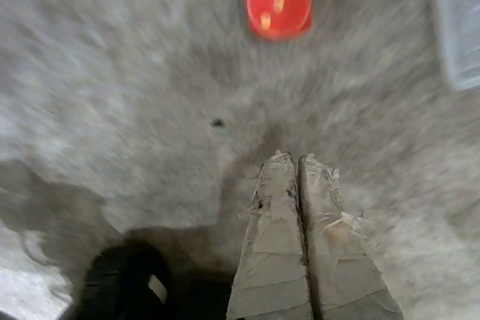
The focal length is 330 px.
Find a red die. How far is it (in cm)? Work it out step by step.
Location: (279, 16)
Edge pixels: (248, 20), (311, 20)
Size in the image = 311 - 248 = 63 px
Physical size ~ 4.8 cm
Distance = focal length * physical size / size in the image = 330 * 4.8 / 63 = 25.1 cm
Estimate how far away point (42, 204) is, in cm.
47.4
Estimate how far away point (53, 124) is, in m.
0.381
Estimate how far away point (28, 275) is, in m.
0.610
